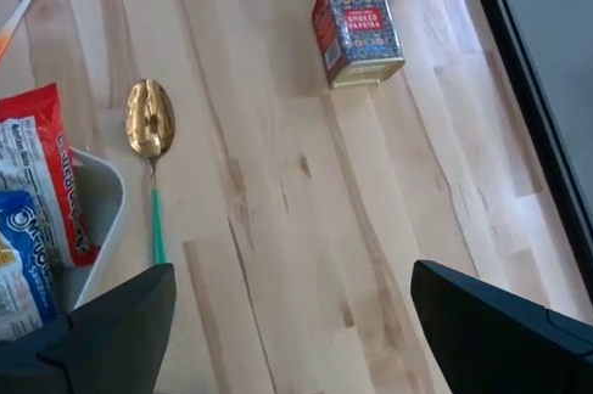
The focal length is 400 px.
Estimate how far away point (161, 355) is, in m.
0.097
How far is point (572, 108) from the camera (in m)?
1.627
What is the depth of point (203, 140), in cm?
35.9
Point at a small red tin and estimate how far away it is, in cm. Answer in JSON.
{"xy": [356, 40], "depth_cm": 36.2}
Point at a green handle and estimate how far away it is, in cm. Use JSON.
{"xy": [156, 228], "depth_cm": 33.5}
